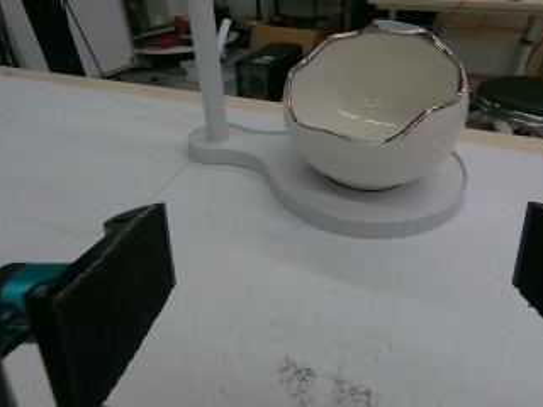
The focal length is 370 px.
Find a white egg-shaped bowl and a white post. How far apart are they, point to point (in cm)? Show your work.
White egg-shaped bowl: pixel (377, 89), depth ~ 31.0 cm
White post: pixel (199, 27), depth ~ 29.0 cm
Offset in the image plane ~ 15.1 cm
Depth offset = 31.0 - 29.0 = 2.0 cm
Total distance = sqrt(offset in the image plane**2 + depth offset**2) = sqrt(15.1**2 + 2.0**2) = 15.2 cm
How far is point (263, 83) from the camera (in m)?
1.608
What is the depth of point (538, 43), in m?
1.746
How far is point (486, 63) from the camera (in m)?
2.118
